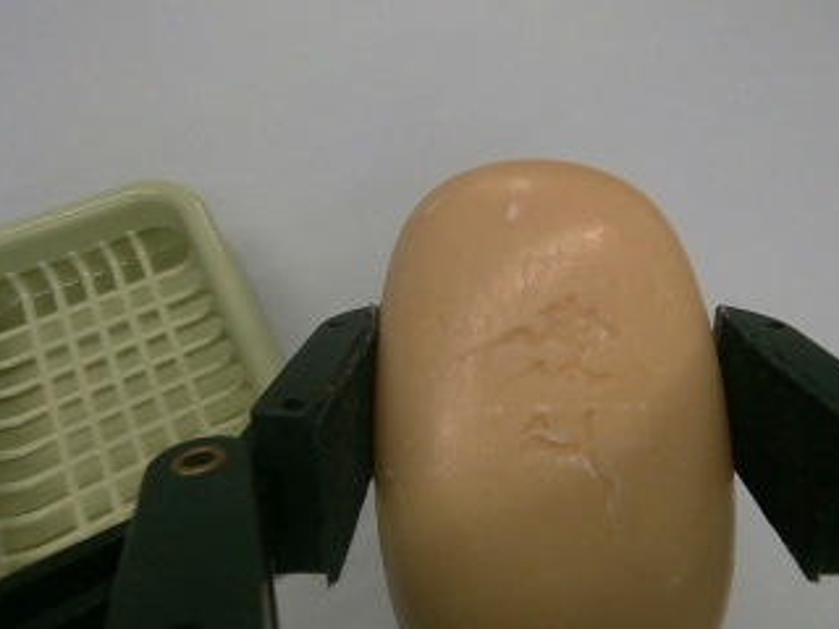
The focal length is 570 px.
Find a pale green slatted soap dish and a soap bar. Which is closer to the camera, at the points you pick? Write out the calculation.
Pale green slatted soap dish: pixel (106, 357), depth ≈ 16.8 cm
Soap bar: pixel (554, 504), depth ≈ 7.4 cm
Comparison: 7.4 < 16.8
Closer: soap bar
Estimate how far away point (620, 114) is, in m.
0.260
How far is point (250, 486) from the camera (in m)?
0.062
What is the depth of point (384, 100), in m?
0.252
